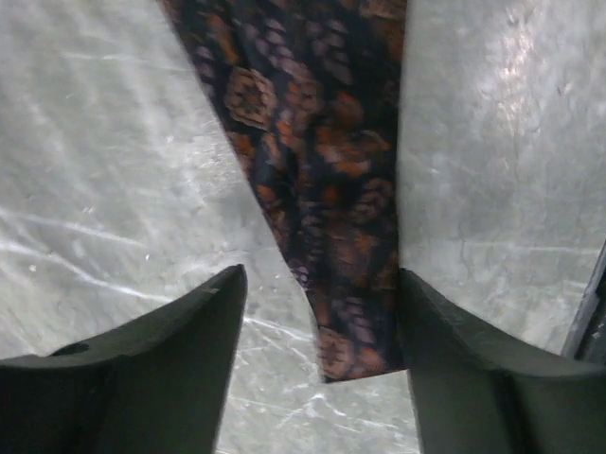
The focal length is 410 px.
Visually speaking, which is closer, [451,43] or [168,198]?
[451,43]

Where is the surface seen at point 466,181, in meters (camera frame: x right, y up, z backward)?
(0.058, 0.016, -0.142)

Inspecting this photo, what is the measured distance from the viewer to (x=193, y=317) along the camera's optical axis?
9.7cm

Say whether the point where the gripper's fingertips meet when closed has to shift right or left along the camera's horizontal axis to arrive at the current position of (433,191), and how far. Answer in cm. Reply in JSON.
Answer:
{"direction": "right", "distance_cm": 4.1}

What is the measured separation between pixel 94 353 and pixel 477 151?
4.87 inches

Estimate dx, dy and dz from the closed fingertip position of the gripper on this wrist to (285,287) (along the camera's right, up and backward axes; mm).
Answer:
(-14, -8, -32)

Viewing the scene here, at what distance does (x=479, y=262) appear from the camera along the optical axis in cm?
16.0

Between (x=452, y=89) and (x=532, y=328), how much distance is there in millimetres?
117

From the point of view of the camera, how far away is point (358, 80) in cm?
12.4

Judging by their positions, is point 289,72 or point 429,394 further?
point 289,72

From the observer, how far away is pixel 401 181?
0.145 m

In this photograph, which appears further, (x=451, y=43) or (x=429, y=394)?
(x=451, y=43)

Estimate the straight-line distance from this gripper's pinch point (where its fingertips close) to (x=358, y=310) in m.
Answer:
0.021

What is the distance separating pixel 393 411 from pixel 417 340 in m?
0.137

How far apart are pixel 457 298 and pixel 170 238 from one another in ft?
0.409

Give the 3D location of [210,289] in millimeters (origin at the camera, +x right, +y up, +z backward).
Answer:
(-26, -18, -118)

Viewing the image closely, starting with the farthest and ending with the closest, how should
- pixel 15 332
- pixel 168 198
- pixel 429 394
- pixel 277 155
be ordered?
pixel 15 332 > pixel 168 198 > pixel 277 155 > pixel 429 394

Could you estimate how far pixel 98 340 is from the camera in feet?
0.278

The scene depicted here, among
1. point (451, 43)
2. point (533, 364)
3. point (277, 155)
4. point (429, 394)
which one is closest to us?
point (533, 364)

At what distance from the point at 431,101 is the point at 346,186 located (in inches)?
1.54

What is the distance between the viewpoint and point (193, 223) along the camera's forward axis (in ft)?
0.555

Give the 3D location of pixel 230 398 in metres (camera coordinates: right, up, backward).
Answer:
(-0.041, -0.098, -0.235)

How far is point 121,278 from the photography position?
0.192 m

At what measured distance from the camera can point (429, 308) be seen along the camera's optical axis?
0.326ft

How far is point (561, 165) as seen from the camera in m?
0.133

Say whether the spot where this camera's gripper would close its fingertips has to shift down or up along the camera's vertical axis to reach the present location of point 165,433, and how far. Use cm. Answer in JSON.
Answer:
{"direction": "down", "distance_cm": 2.2}

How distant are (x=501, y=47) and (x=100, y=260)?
178mm
